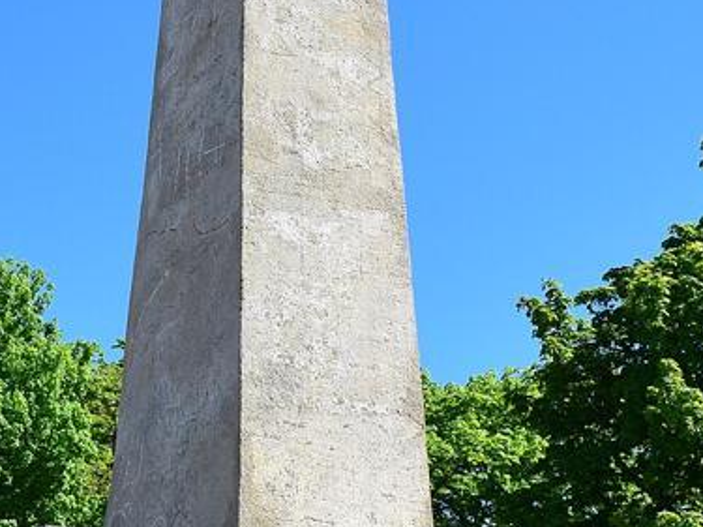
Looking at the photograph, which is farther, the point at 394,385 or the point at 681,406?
the point at 681,406

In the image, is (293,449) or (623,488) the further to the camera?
(623,488)

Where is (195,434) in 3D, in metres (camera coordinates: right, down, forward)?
(-0.76, 0.84, 7.42)

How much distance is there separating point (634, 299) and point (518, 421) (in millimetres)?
6254

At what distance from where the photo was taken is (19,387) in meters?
23.6

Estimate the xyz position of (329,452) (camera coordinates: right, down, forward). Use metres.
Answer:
(-0.11, 0.91, 7.29)

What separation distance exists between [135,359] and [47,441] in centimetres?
1434

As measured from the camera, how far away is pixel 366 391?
761cm

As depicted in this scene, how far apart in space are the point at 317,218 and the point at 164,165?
114cm

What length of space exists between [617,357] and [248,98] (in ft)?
42.1

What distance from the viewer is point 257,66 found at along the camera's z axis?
820 centimetres

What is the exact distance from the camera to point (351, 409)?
7.50m

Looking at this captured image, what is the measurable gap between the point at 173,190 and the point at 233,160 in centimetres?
58

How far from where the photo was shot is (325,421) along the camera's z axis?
7363 millimetres

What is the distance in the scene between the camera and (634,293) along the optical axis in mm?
19715

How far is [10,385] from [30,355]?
568 mm

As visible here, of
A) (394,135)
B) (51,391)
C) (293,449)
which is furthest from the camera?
(51,391)

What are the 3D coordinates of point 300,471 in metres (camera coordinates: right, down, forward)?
(-0.24, 0.98, 7.14)

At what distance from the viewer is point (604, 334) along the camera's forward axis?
2017cm

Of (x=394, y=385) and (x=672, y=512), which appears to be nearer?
(x=394, y=385)

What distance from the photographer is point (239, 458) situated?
7.05 m

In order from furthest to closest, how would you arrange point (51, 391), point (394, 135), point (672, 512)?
1. point (51, 391)
2. point (672, 512)
3. point (394, 135)

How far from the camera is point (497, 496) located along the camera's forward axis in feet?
72.5
